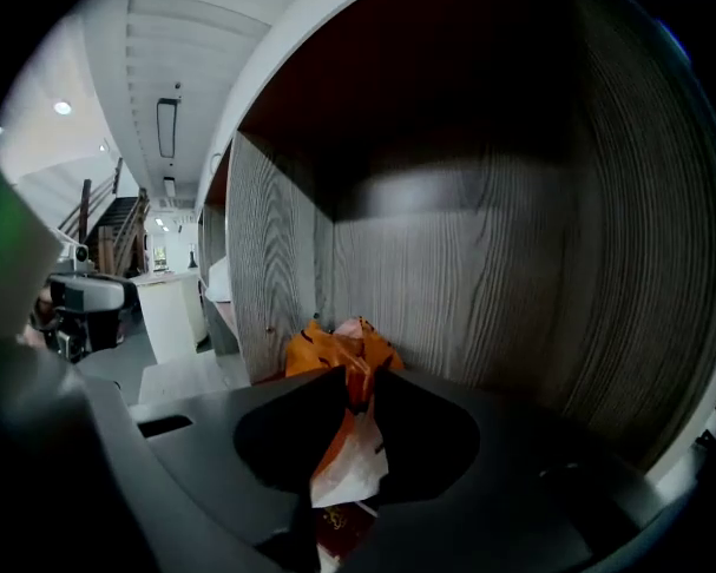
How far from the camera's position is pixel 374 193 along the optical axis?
0.599ft

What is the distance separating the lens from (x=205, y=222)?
0.32 meters

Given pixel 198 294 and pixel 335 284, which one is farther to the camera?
pixel 198 294

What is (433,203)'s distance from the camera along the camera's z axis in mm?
145

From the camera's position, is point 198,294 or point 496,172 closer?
point 496,172

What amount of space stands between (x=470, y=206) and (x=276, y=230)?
0.19 meters

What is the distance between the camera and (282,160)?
0.16 meters

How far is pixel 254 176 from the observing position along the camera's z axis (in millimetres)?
145

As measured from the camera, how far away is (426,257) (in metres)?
0.16

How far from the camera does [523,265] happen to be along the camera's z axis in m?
0.10

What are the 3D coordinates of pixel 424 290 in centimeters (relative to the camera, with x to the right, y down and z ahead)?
(6.3, 0.4, 16.4)

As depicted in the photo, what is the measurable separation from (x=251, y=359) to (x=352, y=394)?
5.02 inches

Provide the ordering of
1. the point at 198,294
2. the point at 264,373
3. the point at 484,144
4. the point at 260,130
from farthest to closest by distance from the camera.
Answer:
the point at 198,294 > the point at 264,373 > the point at 260,130 > the point at 484,144

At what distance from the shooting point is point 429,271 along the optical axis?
15.8 cm

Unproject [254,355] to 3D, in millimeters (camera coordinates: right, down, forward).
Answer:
(-112, 75, 171)

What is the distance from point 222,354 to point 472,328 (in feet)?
2.83

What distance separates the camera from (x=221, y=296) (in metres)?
0.25

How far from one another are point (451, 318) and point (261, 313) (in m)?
0.19

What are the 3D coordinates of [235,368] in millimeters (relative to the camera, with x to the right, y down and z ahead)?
(-457, 308, 556)

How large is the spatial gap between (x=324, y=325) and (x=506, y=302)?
0.21 meters

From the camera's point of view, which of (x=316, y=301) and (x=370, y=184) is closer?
(x=370, y=184)

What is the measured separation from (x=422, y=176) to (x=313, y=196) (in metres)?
0.13

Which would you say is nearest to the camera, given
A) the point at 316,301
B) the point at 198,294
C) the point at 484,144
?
the point at 484,144
